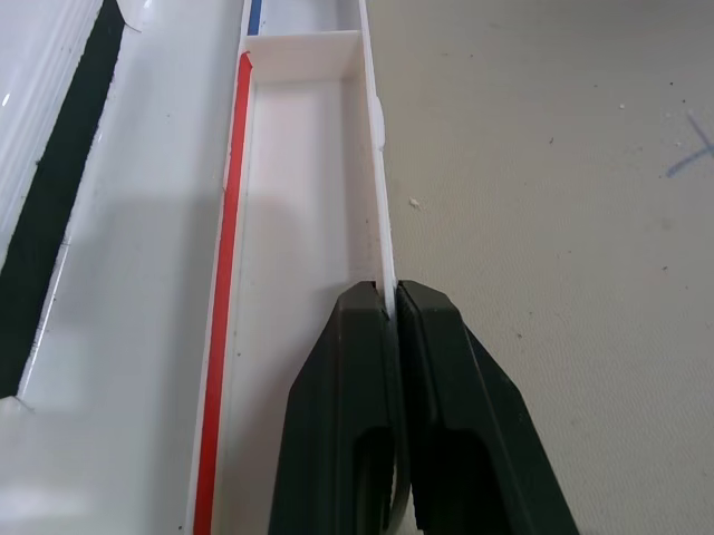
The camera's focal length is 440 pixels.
Input: Determine whether the spot at <524, 264> or the spot at <683, 167> is closer to the camera.
Output: spot at <524, 264>
Input: Judging by depth only, is the spot at <271, 123> nearer to the viewer than the spot at <61, 330>? (yes/no)
Output: No
Input: which is nearer, the spot at <600, 353> or the spot at <560, 493>
Output: spot at <560, 493>
Input: distance from camera to the spot at <552, 216> in mm? Just the number.
Output: 126
